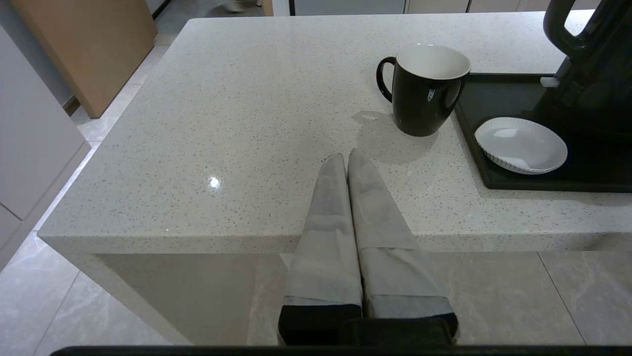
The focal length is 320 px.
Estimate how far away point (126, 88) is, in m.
2.16
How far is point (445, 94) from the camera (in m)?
0.38
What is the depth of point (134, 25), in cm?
230.4
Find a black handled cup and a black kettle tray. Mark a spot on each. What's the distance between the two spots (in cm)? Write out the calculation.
Black handled cup: pixel (423, 88), depth ≈ 37.9 cm
Black kettle tray: pixel (510, 179), depth ≈ 37.8 cm
Offset across the image ≈ 15.0 cm
Depth offset = 37.9 − 37.8 = 0.1 cm
Total distance = √(offset across the image² + depth offset²) = √(15.0² + 0.1²) = 15.0 cm
